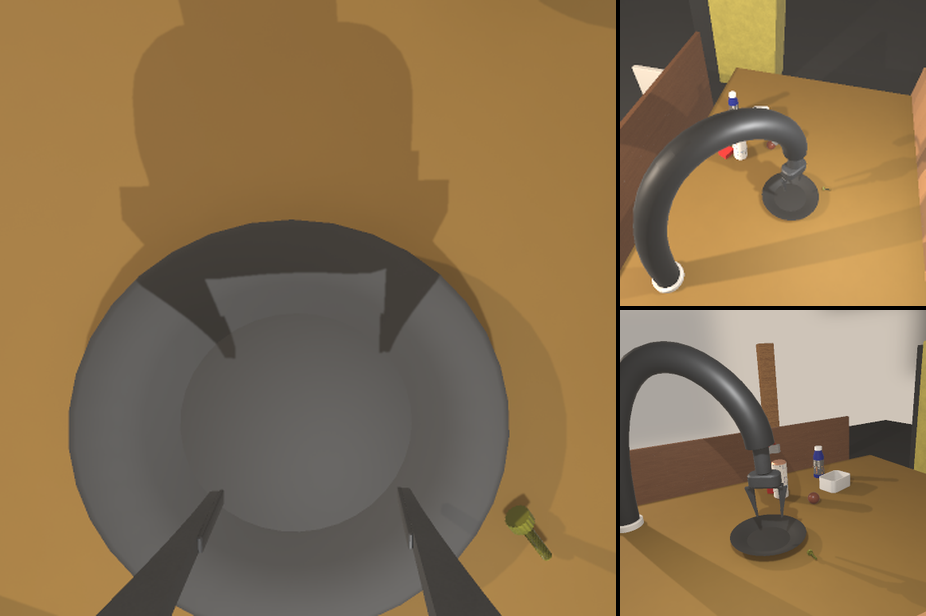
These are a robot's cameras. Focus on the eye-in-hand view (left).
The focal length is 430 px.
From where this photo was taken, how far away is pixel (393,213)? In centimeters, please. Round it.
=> 21cm.
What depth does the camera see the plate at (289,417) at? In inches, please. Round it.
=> 9in.
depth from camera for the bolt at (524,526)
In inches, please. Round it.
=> 9in.
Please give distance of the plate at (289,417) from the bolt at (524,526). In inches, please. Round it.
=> 5in.
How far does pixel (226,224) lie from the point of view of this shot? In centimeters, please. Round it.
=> 21cm.
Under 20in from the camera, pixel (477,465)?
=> Yes.
